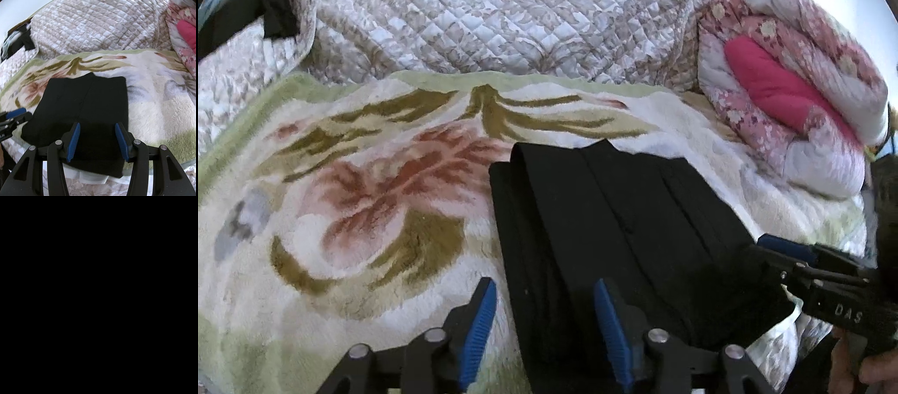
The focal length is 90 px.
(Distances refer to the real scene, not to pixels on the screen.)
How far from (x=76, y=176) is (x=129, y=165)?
0.284 ft

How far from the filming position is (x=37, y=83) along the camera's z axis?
344mm

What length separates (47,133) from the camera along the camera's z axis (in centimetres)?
13.6

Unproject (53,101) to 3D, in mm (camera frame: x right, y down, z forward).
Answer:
(-96, 7, 183)

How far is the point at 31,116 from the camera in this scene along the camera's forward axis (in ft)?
0.520

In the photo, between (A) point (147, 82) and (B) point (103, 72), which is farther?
(B) point (103, 72)

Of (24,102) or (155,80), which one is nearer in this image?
(155,80)

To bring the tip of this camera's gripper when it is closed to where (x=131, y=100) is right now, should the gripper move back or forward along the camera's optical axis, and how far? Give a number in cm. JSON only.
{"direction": "forward", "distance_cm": 5.2}

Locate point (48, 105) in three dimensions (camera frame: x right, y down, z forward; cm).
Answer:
(-10.4, 1.6, 17.7)

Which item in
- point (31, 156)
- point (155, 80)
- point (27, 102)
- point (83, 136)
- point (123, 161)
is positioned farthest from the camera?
point (27, 102)

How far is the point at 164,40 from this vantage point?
0.325 m

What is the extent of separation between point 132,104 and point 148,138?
0.073 meters

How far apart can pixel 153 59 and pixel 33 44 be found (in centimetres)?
73.7

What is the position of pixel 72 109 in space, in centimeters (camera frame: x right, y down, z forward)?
(-4.6, 2.0, 16.1)

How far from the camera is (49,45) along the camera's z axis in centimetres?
46.9

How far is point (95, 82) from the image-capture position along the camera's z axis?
7.92 inches

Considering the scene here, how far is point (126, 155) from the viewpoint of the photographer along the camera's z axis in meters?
0.063

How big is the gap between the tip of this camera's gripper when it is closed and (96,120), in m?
0.013

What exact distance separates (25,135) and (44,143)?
0.064 metres

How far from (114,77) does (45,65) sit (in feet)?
1.239

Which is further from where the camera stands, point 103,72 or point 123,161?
point 103,72

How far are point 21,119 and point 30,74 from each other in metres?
0.377

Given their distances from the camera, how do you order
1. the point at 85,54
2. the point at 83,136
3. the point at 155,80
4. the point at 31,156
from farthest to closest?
the point at 85,54, the point at 155,80, the point at 83,136, the point at 31,156

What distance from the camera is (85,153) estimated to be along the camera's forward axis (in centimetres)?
11.1

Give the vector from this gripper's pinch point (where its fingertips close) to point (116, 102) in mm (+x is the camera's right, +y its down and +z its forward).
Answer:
(32, -32, 33)

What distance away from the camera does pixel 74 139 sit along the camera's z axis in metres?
0.084

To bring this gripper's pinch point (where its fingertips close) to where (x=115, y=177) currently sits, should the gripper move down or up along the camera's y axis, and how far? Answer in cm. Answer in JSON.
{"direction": "down", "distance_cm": 6.1}
